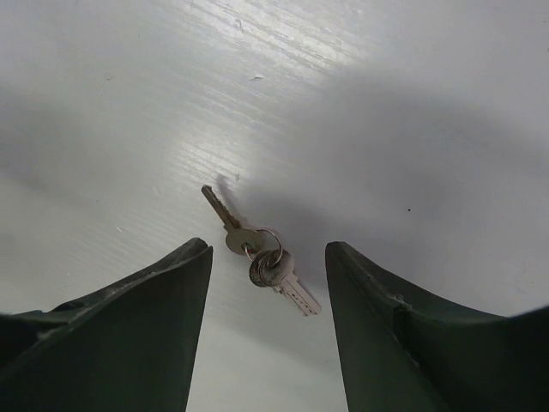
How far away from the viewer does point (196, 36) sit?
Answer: I'd say 14.7 cm.
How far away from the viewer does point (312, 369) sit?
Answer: I'd say 19.2 cm.
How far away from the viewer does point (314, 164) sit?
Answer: I'd say 15.6 cm.
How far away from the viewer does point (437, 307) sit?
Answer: I'd say 7.3 cm.
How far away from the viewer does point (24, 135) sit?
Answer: I'd say 17.5 cm.
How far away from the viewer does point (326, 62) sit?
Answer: I'd say 14.2 cm.
